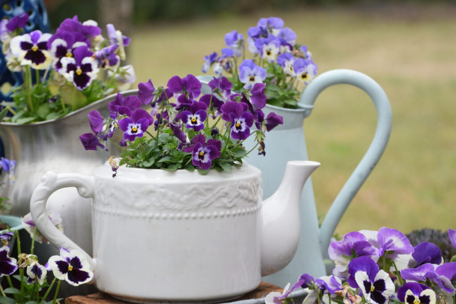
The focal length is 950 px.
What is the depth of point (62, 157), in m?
0.904
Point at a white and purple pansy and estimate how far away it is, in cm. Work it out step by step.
Position in the image: (388, 242)
Edge pixels: (359, 231), (413, 251)
Size in pixels = √((413 - 359)² + (251 - 231)²) = 58 px
True size ≈ 4.8 cm
Distance = focal length · true size / size in pixels = 950 · 4.8 / 58 = 78.6 cm
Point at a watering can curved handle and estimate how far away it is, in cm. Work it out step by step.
Position in the image: (372, 150)
Edge pixels: (326, 255), (355, 70)
Size in pixels = √((355 - 326)² + (255 - 70)²) = 187 px
True size ≈ 18.6 cm
Distance = focal length · true size / size in pixels = 950 · 18.6 / 187 = 94.5 cm
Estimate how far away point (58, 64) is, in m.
0.905
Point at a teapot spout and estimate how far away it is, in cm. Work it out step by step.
Position in the image: (284, 217)
Edge pixels: (268, 274), (299, 161)
Size in pixels = √((299 - 268)² + (274 - 161)²) = 117 px
True size ≈ 10.7 cm
Distance = focal length · true size / size in pixels = 950 · 10.7 / 117 = 86.9 cm
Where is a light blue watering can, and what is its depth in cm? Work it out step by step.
Position in the image: (296, 149)
Edge pixels: (292, 281), (340, 69)
Size in pixels = √((340 - 292)² + (281 - 69)²) = 217 px
True size ≈ 21.6 cm
Distance = focal length · true size / size in pixels = 950 · 21.6 / 217 = 94.6 cm
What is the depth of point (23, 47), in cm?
90.9
